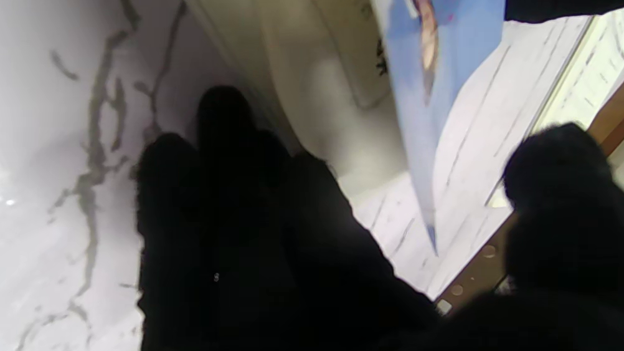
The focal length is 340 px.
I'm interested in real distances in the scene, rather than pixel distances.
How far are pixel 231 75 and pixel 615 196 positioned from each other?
0.341ft

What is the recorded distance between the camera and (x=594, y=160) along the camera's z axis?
70 mm

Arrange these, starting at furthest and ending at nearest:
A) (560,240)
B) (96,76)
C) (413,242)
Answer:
(413,242), (96,76), (560,240)

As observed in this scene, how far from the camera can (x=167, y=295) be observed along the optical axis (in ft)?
0.24

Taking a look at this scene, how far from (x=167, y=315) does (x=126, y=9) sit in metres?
0.08

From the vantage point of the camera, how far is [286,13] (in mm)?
114

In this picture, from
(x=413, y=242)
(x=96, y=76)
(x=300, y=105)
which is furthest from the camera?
(x=413, y=242)

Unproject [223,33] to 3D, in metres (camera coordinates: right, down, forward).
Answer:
(-0.027, -0.043, 0.105)

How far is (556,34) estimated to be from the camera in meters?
0.24

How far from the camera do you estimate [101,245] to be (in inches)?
4.29

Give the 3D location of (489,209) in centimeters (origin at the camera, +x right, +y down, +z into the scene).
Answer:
(16.5, 3.2, 31.2)

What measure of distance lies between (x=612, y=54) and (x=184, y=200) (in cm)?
41.9

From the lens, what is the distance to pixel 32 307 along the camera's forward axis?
10.3cm

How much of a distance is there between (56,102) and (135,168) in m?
0.03

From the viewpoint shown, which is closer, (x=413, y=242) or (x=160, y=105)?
(x=160, y=105)

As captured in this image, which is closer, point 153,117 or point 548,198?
point 548,198

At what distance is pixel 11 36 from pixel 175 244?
2.32 inches

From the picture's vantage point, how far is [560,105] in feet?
0.99

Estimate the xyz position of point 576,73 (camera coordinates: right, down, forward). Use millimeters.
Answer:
(227, -87, 292)

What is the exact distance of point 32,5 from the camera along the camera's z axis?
7.7 centimetres

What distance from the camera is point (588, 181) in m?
0.07

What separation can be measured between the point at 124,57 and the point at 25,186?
0.04 m
